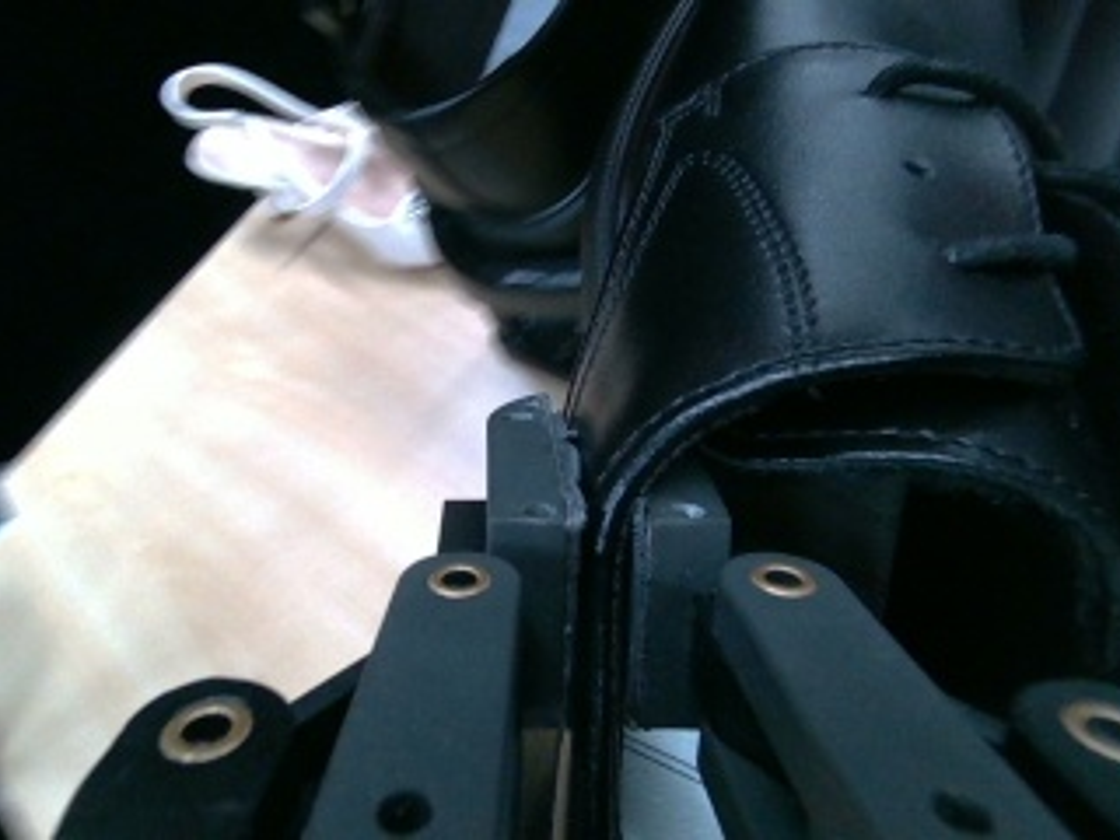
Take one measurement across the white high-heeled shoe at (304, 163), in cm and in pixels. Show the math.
Physical size ≈ 6.9 cm
Opposite edges: (282, 211), (330, 110)
Size in the image = sqrt((330 - 282)^2 + (211 - 110)^2) = 112 px
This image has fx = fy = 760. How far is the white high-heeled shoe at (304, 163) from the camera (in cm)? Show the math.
Depth = focal length * physical size / size in the image = 760 * 6.9 / 112 = 46.8 cm
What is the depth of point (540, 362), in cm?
38.3
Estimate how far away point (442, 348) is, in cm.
42.3
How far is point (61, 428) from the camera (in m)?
0.50
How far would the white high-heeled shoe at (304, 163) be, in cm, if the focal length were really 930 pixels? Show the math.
Depth = focal length * physical size / size in the image = 930 * 6.9 / 112 = 57.3 cm
